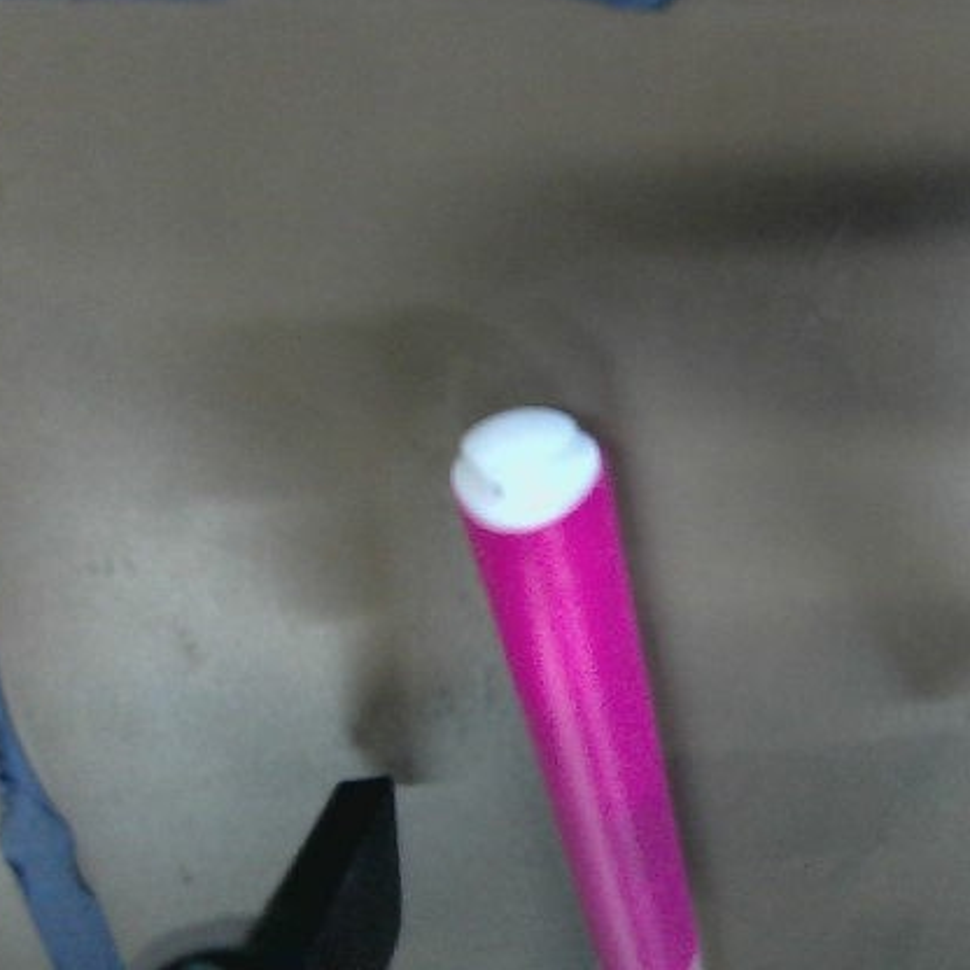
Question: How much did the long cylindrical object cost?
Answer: Can't tell from the photo

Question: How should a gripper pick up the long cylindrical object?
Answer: Grip gently across its sides so it doesn't roll

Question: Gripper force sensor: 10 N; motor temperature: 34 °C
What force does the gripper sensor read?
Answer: 10 N

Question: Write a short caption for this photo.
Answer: Bright tube with a white end

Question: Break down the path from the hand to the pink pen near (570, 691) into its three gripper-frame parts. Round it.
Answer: Left 0.02 m, then up 0.03 m, then back 0.04 m

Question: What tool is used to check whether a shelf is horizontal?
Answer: A spirit level

